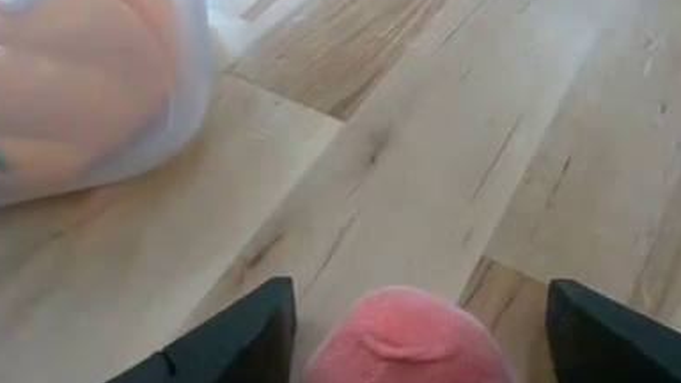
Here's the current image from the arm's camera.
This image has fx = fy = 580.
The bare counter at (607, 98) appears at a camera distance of 140 millimeters.
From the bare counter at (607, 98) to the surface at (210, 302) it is 106 millimeters.
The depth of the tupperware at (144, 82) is 119 millimeters.
